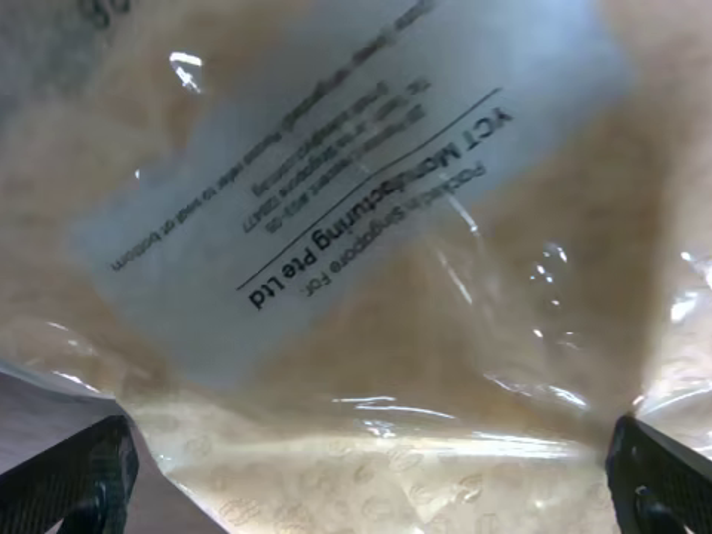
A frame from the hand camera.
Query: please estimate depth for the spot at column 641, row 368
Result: about 10.2 cm
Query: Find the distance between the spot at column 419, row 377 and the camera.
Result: about 10.6 cm
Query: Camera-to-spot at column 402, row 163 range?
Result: about 9.7 cm
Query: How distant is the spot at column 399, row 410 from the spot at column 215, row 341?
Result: about 4.3 cm
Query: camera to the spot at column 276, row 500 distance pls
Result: about 11.0 cm
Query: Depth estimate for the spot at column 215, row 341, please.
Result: about 10.4 cm
